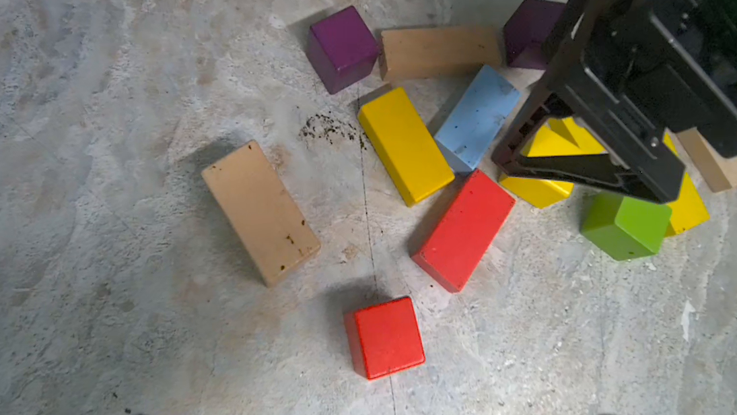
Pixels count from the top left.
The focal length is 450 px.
Which way across the photo must the green cube located at (623, 227) be dragged so that it reaches the light-blue building block located at (475, 120)? Choose right or left.
(A) left
(B) right
(A)
Does the red wooden brick located at (457, 244) measure narrower than 0.04 m?
(A) No
(B) Yes
(B)
To land on the red wooden brick located at (457, 244), should the light-blue building block located at (475, 120) move up or down on screen?
(A) down
(B) up
(A)
